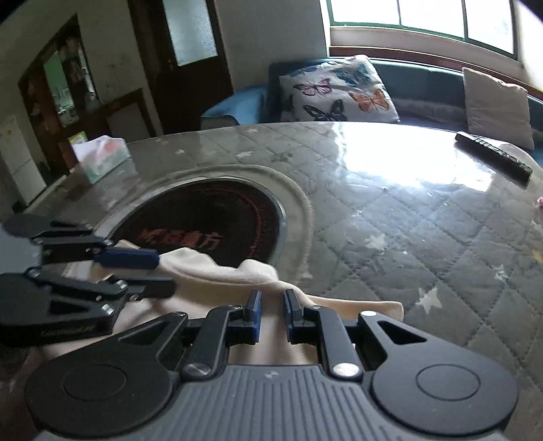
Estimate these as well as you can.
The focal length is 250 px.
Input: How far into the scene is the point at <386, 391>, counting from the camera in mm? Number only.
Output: 44
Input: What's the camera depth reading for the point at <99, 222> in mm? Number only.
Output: 320
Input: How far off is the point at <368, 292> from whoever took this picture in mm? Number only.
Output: 173
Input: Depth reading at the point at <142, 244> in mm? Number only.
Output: 267
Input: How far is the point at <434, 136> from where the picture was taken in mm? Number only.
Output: 378
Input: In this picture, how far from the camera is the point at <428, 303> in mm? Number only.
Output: 155
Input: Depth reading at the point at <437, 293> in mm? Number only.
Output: 159
